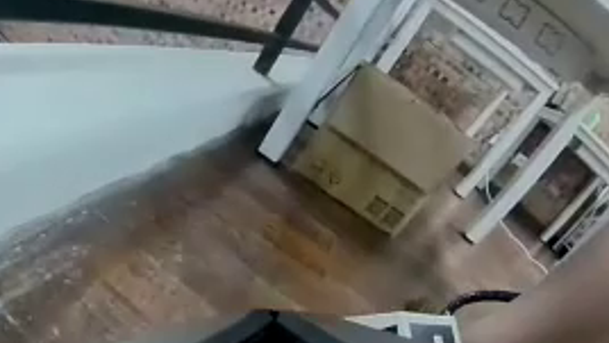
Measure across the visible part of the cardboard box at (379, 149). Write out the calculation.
True span: about 28.3 cm
Opposite edges: (328, 114), (434, 188)
Span in the image = sqrt((434 - 328)^2 + (188 - 114)^2) = 129 px
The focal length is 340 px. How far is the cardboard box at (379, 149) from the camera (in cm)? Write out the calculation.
Distance from the camera = focal length * true span / span in the image = 340 * 28.3 / 129 = 74.6 cm
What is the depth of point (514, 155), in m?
2.162
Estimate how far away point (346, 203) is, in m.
0.799
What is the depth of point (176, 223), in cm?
47.7
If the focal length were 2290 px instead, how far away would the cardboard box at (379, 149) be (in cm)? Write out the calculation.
Distance from the camera = focal length * true span / span in the image = 2290 * 28.3 / 129 = 502.4 cm
